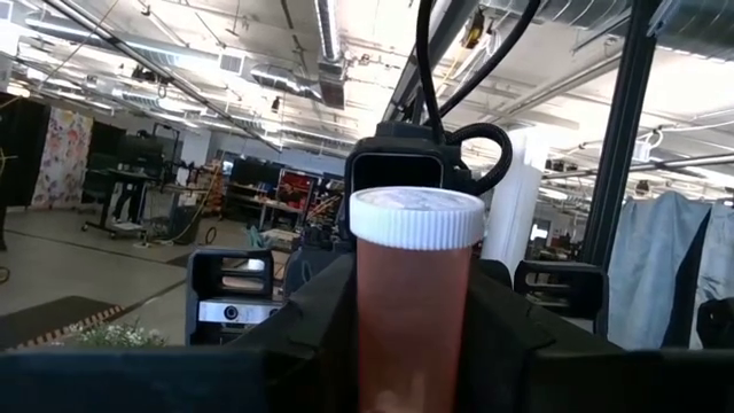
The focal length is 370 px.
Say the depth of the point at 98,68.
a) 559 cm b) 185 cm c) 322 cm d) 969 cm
a
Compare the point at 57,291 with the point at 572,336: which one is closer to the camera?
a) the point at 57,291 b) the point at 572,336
b
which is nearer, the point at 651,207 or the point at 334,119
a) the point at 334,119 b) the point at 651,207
b
